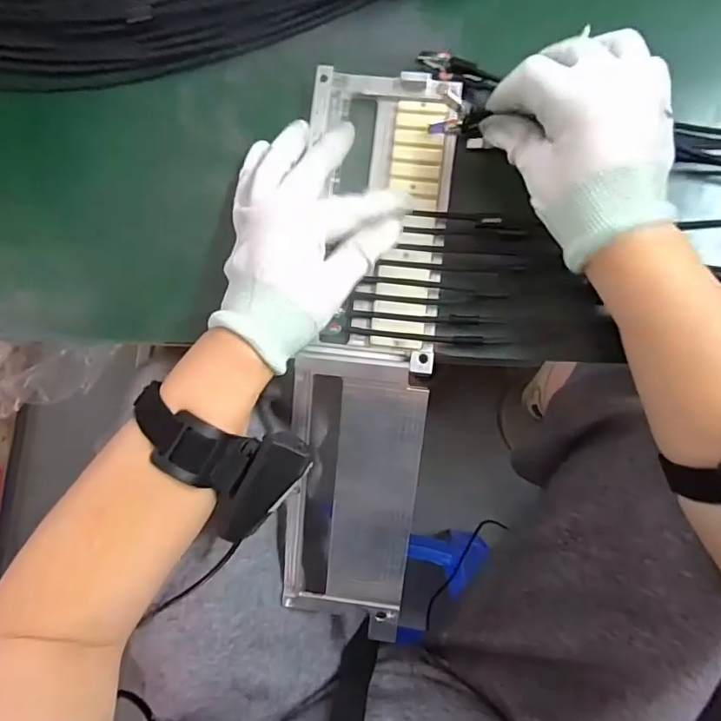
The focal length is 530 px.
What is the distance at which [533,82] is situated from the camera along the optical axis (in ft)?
0.91

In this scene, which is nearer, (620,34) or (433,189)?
(620,34)

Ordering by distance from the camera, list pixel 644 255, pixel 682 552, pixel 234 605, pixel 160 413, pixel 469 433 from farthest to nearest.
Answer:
pixel 469 433
pixel 234 605
pixel 682 552
pixel 160 413
pixel 644 255

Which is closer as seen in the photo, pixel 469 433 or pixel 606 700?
pixel 606 700

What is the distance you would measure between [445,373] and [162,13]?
0.80 meters

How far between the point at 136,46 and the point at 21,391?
50.8 centimetres

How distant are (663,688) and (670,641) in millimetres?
37

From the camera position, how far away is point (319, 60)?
0.38 metres

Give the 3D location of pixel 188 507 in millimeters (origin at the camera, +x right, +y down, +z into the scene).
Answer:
(-101, 86, 310)

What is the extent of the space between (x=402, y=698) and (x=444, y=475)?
0.70 m

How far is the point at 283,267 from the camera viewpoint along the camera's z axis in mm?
302

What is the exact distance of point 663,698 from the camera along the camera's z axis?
0.36m

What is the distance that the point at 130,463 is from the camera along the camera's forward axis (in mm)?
294

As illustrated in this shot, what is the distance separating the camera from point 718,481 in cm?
27.7

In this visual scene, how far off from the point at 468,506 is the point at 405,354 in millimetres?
803

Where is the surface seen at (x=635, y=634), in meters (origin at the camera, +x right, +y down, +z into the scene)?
(0.181, 0.181, 0.348)

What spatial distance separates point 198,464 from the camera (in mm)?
299

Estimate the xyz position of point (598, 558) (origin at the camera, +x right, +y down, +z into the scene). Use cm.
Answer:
(16.6, 13.8, 36.8)

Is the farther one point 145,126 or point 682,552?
point 145,126

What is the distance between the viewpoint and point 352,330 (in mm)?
352

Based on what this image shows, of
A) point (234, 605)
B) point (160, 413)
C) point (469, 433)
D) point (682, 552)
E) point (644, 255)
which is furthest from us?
point (469, 433)

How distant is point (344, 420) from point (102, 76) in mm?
303

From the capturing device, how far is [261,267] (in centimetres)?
30.3
